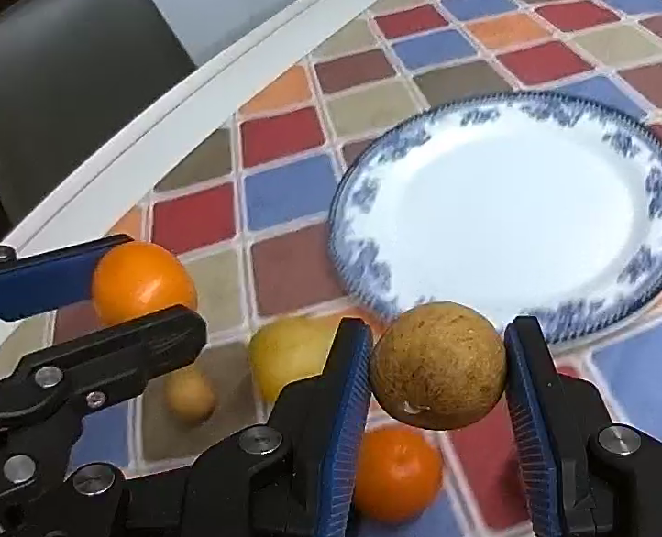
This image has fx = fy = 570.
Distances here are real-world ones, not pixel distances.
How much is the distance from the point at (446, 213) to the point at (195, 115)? Approximately 28.3 cm
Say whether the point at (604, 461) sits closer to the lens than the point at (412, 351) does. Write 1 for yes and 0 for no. 1
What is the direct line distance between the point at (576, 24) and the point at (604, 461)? Approximately 50.7 cm
